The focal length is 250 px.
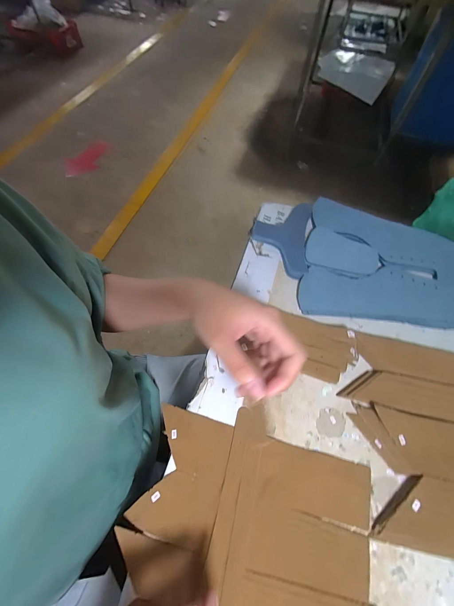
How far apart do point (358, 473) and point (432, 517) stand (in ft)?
0.220

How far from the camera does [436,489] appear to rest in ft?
0.828

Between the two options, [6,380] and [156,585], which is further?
[156,585]

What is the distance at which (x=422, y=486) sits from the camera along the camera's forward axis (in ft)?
0.828

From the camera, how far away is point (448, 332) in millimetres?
348

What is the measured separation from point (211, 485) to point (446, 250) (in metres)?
0.470

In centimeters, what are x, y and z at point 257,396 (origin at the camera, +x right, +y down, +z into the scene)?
(2.4, 7.1, 19.2)

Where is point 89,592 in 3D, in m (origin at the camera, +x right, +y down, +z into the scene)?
(-0.181, 0.381, 0.332)

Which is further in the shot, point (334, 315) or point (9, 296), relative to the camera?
point (334, 315)

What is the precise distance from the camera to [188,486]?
256mm

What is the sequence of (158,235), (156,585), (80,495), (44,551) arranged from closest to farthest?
(44,551), (80,495), (156,585), (158,235)

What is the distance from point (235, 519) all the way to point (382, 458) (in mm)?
168

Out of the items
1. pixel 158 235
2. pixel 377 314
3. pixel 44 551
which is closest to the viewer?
pixel 44 551

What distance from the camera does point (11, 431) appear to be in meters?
0.143

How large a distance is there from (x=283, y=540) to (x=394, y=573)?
10.5 centimetres

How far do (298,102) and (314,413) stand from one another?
105.60 inches

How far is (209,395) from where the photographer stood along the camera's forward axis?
298 mm

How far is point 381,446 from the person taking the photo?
27.7cm

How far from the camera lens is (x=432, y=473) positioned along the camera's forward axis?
0.260 m

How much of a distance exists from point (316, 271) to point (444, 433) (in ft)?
0.790

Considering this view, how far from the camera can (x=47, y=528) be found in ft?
0.550

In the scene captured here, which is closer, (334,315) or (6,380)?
(6,380)

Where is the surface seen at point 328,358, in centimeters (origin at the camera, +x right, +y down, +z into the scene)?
(12.4, 6.8, 30.9)
